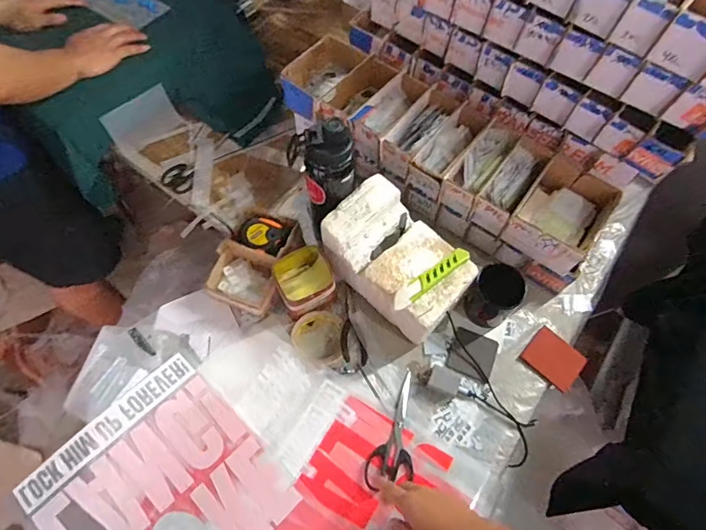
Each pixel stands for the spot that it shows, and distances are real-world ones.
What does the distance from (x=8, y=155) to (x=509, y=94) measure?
966 millimetres

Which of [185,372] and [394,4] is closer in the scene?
[185,372]

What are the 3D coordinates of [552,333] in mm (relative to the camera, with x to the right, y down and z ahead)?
(354, 121, 746)

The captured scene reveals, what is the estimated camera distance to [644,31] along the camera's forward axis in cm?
56.6

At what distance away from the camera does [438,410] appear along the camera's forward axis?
698 millimetres

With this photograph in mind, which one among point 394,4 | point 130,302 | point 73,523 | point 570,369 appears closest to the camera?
point 73,523

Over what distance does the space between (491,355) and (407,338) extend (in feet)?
0.483

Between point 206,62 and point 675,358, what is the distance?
131.9cm

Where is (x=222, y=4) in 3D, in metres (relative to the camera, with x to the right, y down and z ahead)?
(-0.318, -0.642, 1.082)

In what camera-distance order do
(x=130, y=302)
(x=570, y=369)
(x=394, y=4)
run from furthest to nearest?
(x=130, y=302) → (x=394, y=4) → (x=570, y=369)

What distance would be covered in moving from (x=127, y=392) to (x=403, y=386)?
1.407ft

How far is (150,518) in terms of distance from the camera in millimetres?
632

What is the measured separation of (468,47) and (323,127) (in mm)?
359

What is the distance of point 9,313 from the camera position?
1.562 m

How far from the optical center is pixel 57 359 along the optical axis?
58.29 inches

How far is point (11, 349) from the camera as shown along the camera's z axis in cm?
147.5

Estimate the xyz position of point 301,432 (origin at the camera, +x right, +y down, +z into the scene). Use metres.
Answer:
(-0.079, 0.263, 0.684)

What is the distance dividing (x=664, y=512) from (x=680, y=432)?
19.9 centimetres

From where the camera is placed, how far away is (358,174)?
888 mm

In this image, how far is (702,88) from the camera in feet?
1.907

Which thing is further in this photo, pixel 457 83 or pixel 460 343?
pixel 457 83

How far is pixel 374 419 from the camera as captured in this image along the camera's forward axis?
0.686m

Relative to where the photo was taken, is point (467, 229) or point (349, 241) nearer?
point (349, 241)
